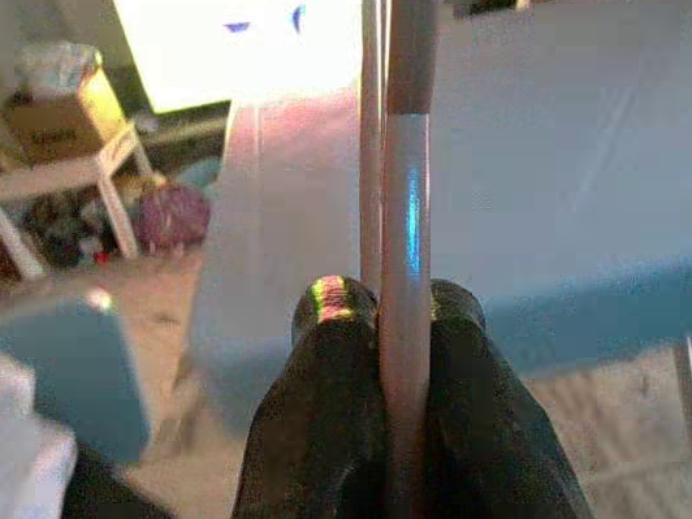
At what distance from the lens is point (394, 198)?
2.73 inches

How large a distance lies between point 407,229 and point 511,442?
0.093ft

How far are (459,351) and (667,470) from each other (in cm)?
105.2

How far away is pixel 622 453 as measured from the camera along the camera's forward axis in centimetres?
93.9

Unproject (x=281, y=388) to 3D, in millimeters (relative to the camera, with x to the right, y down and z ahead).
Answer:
(-8, 16, 66)

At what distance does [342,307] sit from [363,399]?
0.060 ft

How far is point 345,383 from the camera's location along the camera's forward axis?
63 mm

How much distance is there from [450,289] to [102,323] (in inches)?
17.09

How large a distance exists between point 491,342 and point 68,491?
36.3cm

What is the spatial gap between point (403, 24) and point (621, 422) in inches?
44.12

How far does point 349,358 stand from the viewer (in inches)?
2.62

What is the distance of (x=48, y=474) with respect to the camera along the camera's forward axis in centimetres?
30.7

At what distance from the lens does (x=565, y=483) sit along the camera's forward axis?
0.055 m

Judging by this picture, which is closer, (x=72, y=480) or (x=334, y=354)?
(x=334, y=354)

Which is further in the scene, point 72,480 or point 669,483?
point 669,483

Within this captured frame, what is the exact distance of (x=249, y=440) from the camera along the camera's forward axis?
2.46 inches

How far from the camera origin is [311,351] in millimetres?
68

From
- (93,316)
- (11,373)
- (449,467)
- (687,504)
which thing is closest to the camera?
(449,467)

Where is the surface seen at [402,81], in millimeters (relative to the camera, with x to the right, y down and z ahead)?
(7, -23, 69)

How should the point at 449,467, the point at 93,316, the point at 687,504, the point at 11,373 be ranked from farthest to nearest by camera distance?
1. the point at 687,504
2. the point at 93,316
3. the point at 11,373
4. the point at 449,467

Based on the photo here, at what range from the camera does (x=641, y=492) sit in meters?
0.868

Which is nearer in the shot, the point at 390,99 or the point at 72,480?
the point at 390,99

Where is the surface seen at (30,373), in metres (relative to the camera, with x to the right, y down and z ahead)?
(-0.261, 0.095, 0.435)
